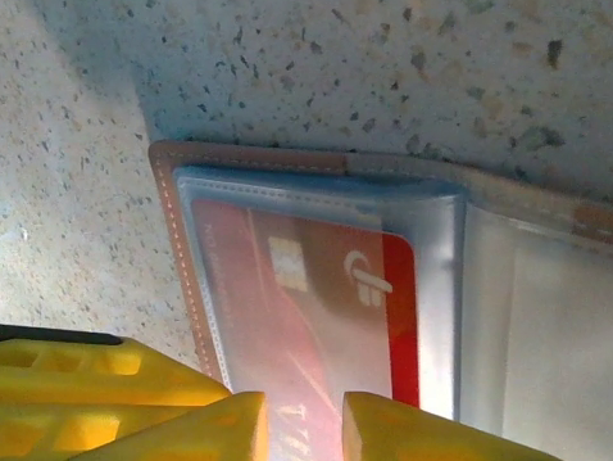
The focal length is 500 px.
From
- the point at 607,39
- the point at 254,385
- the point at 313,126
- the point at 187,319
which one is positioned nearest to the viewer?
the point at 607,39

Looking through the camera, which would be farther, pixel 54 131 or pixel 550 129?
pixel 54 131

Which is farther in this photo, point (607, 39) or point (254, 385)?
point (254, 385)

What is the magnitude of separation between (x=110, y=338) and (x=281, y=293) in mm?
53

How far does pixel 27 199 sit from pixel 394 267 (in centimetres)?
18.8

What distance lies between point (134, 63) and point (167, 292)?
0.07 metres

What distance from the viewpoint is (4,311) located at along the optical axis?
0.32 meters

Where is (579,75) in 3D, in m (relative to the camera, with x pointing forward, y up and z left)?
(0.068, 0.021, -0.037)

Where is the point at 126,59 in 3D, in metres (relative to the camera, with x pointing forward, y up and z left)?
(0.129, 0.045, 0.047)

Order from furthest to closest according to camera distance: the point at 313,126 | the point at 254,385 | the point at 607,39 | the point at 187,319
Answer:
the point at 187,319 → the point at 254,385 → the point at 313,126 → the point at 607,39

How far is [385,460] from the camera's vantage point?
0.215ft

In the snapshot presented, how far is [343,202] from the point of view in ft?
0.28

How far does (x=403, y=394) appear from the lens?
0.303 feet

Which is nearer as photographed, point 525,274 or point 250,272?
point 525,274

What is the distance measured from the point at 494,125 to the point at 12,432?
0.318ft

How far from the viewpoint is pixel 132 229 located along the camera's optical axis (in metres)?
0.16

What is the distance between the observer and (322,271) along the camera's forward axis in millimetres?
93

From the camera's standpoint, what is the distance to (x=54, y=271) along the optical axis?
0.23 metres

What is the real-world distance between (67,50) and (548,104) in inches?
5.23

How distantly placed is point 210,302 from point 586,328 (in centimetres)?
8.0

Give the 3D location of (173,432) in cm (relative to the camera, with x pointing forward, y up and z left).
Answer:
(7.3, -3.0, 1.9)

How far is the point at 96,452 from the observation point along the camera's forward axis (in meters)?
0.07

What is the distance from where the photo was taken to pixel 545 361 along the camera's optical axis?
8.2 cm
